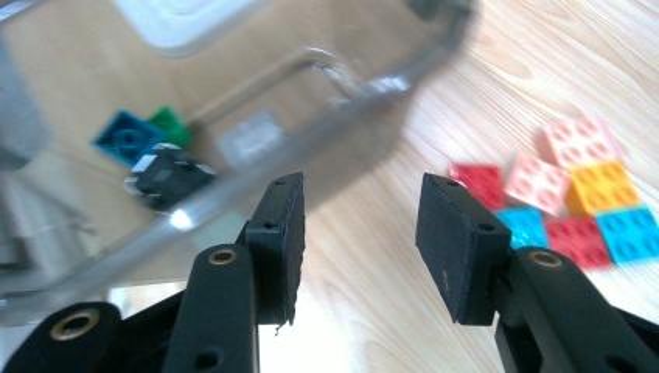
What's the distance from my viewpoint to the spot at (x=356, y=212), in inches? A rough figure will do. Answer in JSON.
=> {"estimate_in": 10}
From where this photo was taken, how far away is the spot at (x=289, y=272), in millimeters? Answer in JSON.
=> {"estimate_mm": 78}
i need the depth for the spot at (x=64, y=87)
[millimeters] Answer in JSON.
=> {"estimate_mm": 321}
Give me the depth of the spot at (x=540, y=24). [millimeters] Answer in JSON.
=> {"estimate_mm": 278}
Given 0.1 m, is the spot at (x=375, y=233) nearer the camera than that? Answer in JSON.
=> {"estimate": false}
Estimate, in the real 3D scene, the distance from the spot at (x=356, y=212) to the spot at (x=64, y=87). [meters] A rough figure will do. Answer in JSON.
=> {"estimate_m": 0.31}
